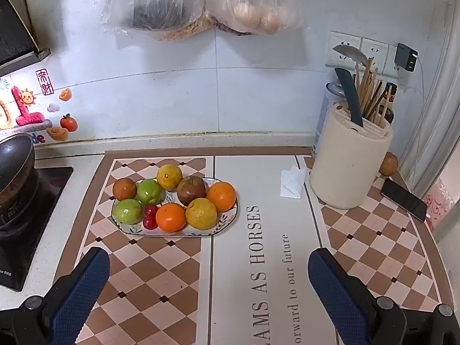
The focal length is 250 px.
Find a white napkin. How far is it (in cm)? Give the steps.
Pixel: (293, 179)
Opposite edges: (291, 198), (294, 167)
Apparent span = sqrt((294 - 291)^2 + (198 - 167)^2) = 31 px
Real span ≈ 7.3 cm
Distance from the camera = focal length * real span / apparent span = 250 * 7.3 / 31 = 58.9 cm
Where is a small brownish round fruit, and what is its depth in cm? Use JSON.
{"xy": [123, 190], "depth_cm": 51.5}
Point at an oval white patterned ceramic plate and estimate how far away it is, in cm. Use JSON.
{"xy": [226, 219], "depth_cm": 50.5}
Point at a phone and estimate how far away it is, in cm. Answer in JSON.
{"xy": [405, 199], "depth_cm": 51.0}
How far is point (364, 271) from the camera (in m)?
0.41
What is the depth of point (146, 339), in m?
0.35
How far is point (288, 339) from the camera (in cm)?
33.9
